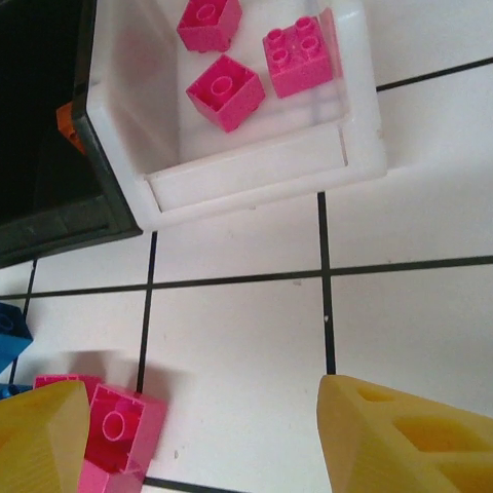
Where do I need to move, side to side and up and down, to be pointing at the stud-up pink brick at [296, 48] in centimetres? Positive means right and down.
Answer: (5.5, -7.3)
What's the depth of the white bin at [311, 141] in this frame in centimetres?
Answer: 17.4
Give me the depth of the small magenta-pink plastic brick at [227, 92]. Use centimetres.
Answer: 22.9
From the tips of the fingers, how far forward along the approach axis is the stud-up pink brick at [296, 48] in centimetres?
Answer: 18.0
Current distance from fingertips to the black bin at [20, 197] in centimetres?
Answer: 24.5
Aligning with the white bin at [311, 141]. Lateral correction? Vertical correction in centimetres? Count right and down as positive.
Answer: (4.9, -3.7)
